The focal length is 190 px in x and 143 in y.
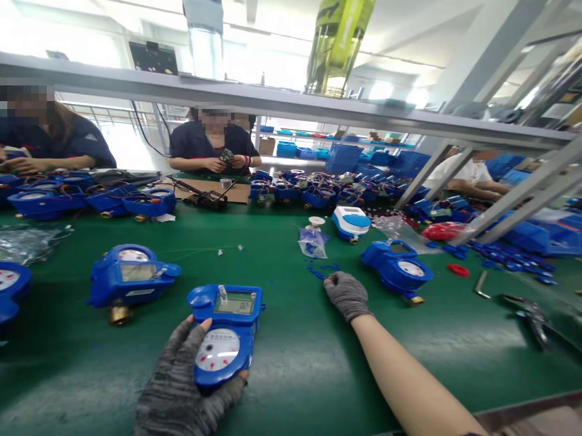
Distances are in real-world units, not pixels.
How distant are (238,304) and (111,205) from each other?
612 millimetres

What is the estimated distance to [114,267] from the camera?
12.11 inches

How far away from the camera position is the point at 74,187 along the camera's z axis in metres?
0.575

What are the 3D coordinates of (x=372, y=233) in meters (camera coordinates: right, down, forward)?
(0.301, 0.073, 0.726)

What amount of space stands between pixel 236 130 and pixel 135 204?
79.0 centimetres

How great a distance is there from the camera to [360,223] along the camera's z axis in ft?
2.065

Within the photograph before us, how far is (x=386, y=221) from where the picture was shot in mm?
867

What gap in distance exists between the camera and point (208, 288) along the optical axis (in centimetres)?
29.0

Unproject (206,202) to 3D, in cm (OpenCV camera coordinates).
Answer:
(-38.3, -9.3, 82.3)

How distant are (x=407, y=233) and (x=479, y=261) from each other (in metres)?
0.250

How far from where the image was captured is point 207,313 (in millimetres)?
270

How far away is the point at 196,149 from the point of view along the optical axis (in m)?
1.058

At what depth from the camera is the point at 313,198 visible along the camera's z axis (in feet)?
2.689

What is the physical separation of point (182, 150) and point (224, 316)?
3.837ft

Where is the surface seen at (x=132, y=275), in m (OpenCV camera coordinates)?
(-0.288, 0.138, 0.319)

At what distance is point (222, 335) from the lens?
0.855 ft
